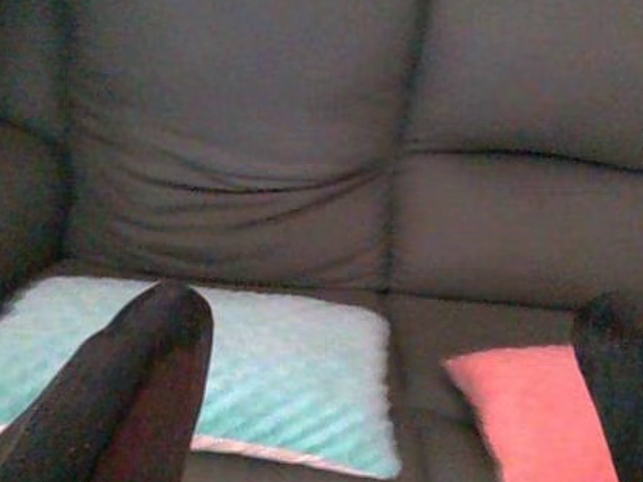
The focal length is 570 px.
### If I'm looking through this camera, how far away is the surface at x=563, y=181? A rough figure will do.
899 mm

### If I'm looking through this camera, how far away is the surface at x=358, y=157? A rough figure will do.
894 mm

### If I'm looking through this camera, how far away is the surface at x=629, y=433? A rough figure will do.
81 mm

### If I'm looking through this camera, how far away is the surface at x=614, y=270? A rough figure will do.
886 mm

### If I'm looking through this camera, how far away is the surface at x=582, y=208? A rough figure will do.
889 mm

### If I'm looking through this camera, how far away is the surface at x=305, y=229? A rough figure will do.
883 mm

